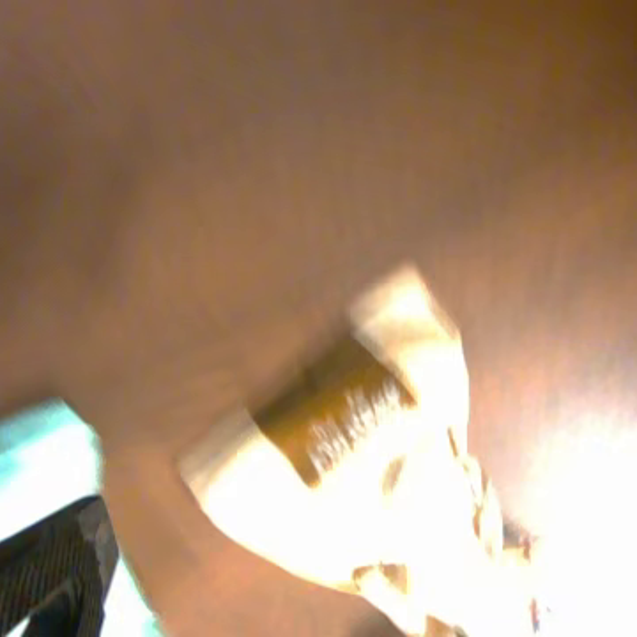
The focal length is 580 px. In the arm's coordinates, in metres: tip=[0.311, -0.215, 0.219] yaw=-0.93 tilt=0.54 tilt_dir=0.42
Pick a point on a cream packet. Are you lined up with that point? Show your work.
Cream packet: pixel (356, 445)
Spot straight below the gripper: (354, 426)
Offset right in the image ≈ 0.001 m
Offset up in the image ≈ -0.008 m
Image right, in the arm's axes = (cos(yaw), sin(yaw)) = (cos(-0.93), sin(-0.93)) = (0.598, -0.802)
Image up, in the arm's axes = (-sin(yaw), cos(yaw)) = (0.802, 0.598)
Move = offset right × image right + offset up × image up = 0.001 × (0.598, -0.802) + (-0.008) × (0.802, 0.598) = (-0.006, -0.006) m
Goal = tip + move = (0.311, -0.215) + (-0.006, -0.006) = (0.305, -0.221) m
Length of the move = √((-0.006)² + (-0.006)²) = 0.008 m
Lined up (within 0.02 m)? 0.008 < 0.02, so yes
